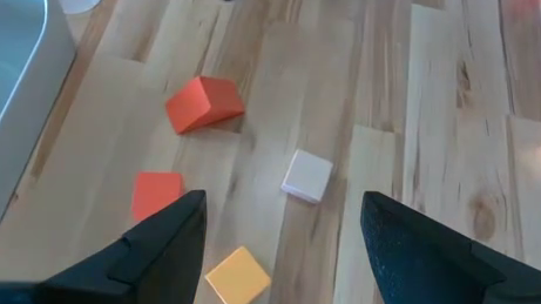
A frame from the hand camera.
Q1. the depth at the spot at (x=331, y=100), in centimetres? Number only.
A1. 32.6

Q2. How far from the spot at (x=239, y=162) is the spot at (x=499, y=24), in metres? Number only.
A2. 0.299

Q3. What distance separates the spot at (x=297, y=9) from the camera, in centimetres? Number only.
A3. 35.7

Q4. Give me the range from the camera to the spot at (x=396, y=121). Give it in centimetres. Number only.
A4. 32.5

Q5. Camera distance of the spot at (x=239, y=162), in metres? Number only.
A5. 0.295

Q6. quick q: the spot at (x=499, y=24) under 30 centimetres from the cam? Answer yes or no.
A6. No.

